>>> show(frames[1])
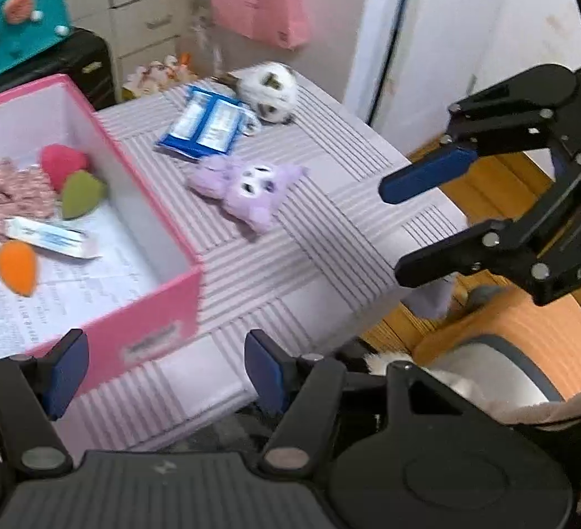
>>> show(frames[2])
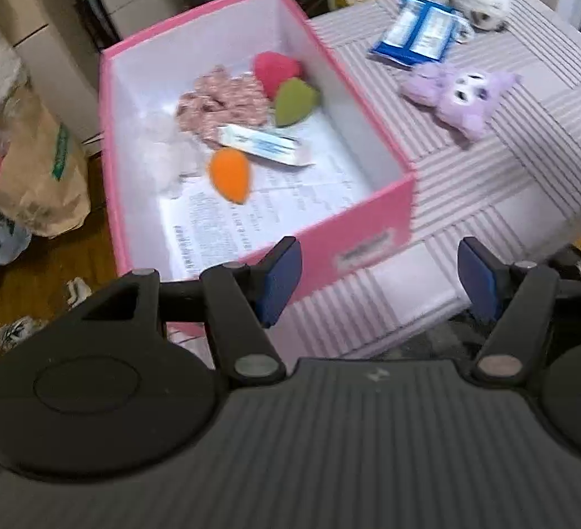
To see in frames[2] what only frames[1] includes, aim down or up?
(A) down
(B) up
B
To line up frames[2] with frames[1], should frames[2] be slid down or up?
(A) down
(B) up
A
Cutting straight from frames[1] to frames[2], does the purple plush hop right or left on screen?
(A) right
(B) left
A
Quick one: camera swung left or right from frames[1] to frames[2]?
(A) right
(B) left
B
